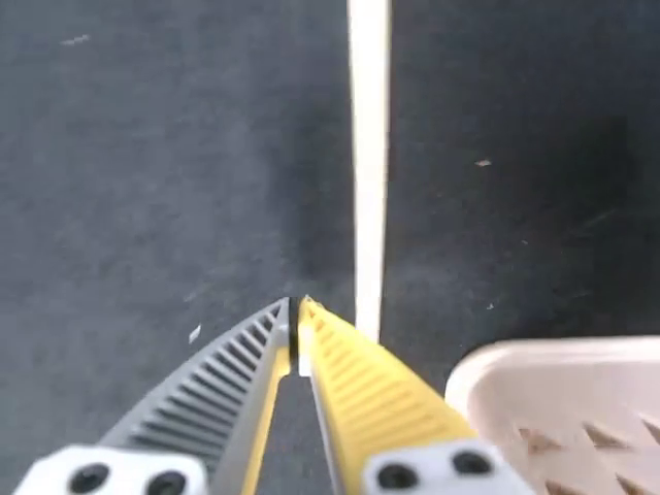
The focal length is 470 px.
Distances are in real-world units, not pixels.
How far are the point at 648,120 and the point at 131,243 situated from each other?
13.5 cm

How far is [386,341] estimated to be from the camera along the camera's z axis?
14.5 cm

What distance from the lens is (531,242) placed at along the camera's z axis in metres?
0.129

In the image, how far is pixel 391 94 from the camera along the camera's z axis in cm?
11.0

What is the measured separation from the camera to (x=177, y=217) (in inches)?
4.93

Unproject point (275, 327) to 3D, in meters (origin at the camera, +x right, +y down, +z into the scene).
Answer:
(-0.011, 0.021, 0.116)

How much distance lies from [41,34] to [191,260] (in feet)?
0.208

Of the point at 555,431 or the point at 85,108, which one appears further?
the point at 555,431

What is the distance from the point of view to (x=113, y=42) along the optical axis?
0.105 meters

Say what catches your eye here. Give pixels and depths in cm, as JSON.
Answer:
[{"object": "basket", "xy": [557, 391], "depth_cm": 15.0}, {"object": "tabletop", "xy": [156, 156], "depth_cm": 11.7}]

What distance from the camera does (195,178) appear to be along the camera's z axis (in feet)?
0.394

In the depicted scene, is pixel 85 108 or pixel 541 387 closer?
pixel 85 108

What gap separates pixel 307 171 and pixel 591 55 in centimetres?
7.0

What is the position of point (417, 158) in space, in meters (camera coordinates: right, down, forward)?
(0.025, -0.021, 0.117)

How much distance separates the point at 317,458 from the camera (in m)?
0.170

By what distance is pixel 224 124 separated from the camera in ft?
0.372

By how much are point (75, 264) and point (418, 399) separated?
0.099 m
